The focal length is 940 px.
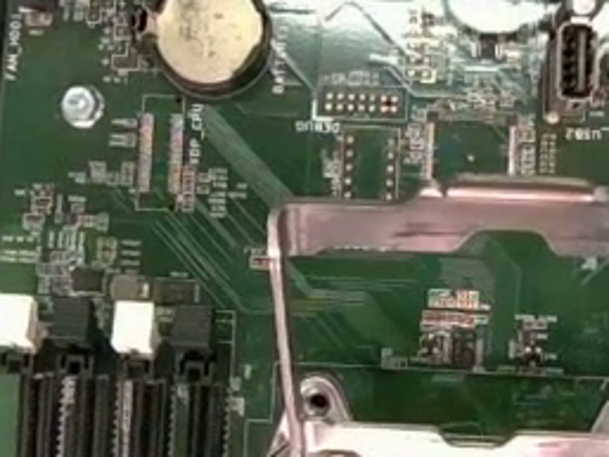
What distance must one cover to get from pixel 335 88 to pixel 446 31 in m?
0.023

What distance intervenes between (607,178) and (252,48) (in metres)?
0.068

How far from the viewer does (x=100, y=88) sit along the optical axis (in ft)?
0.587

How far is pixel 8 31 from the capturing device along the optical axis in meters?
0.182

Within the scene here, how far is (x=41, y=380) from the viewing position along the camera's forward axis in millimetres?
169

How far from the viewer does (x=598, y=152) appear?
0.552 ft

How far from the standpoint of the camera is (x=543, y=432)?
0.536ft

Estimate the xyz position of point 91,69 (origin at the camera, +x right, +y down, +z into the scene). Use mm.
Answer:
(-39, -29, 179)

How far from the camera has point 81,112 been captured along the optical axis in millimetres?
177

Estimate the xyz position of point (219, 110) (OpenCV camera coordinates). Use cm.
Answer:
(-1.5, -2.2, 17.6)

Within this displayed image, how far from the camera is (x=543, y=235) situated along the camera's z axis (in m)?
0.168

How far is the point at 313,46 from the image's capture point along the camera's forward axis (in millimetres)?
176

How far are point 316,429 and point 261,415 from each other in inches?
0.43

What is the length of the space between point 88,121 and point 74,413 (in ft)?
0.175

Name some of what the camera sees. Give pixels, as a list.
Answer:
- cpu cover (505, 226)
